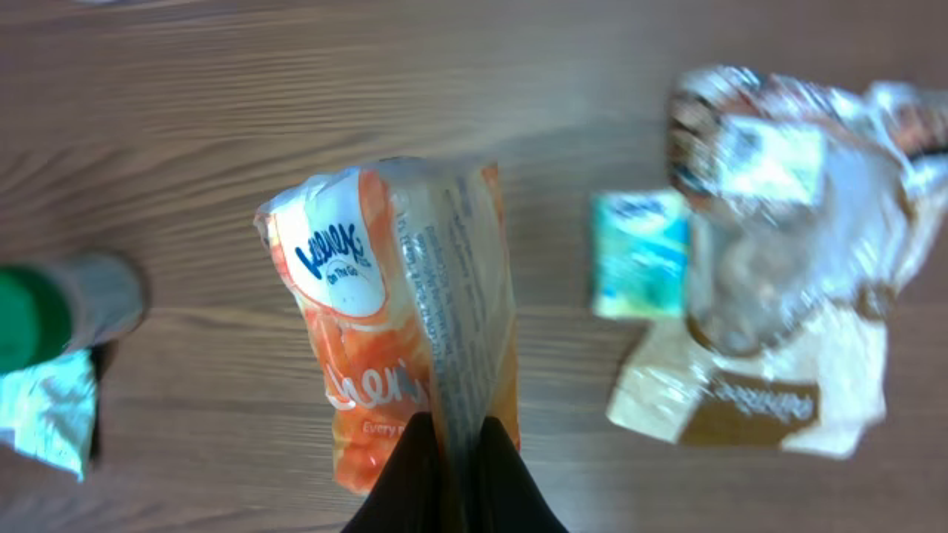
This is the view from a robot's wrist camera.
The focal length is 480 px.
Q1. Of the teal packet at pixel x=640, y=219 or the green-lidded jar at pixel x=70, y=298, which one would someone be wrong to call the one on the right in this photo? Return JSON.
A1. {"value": "the green-lidded jar"}

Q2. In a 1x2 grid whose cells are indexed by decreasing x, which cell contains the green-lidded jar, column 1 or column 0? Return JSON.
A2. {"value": "column 1"}

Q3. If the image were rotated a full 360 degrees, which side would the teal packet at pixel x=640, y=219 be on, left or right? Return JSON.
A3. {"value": "right"}

